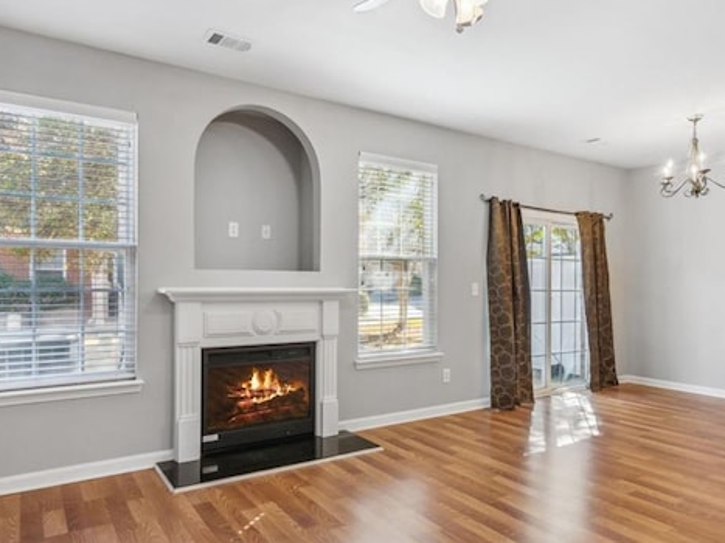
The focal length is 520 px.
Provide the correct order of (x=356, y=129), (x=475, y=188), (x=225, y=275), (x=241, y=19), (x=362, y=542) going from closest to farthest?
1. (x=362, y=542)
2. (x=241, y=19)
3. (x=225, y=275)
4. (x=356, y=129)
5. (x=475, y=188)

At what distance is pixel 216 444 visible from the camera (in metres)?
3.65

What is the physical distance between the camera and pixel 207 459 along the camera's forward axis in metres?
3.52

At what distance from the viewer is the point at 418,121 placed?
194 inches

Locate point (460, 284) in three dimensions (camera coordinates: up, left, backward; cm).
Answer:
(-14, -97, -519)

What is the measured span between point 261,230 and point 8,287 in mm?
1897

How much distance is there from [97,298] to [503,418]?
368cm

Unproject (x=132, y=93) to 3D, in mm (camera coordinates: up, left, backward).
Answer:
(1193, 1551, -3458)

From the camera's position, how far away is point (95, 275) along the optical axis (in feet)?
10.8

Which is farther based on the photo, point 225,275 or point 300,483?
point 225,275

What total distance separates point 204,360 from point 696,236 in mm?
5871

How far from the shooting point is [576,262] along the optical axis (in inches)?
251

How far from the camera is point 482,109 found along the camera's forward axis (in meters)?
4.60

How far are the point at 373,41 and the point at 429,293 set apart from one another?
243cm

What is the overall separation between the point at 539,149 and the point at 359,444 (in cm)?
394

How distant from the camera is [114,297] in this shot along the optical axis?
11.0ft

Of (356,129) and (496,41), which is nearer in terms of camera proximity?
(496,41)

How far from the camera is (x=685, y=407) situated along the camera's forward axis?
5498mm

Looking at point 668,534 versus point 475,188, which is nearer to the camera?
point 668,534

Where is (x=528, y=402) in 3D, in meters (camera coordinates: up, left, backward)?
(-1.40, -1.76, -5.51)

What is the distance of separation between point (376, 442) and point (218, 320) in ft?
5.19

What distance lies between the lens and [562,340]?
6.21 m

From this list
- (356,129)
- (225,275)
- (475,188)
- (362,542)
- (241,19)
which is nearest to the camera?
(362,542)
